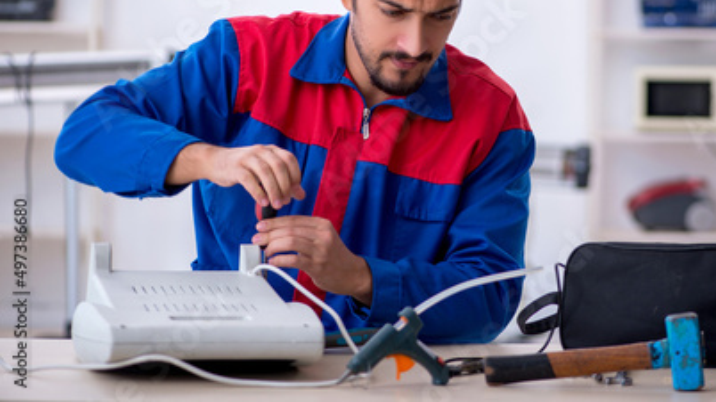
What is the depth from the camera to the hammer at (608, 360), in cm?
230.7
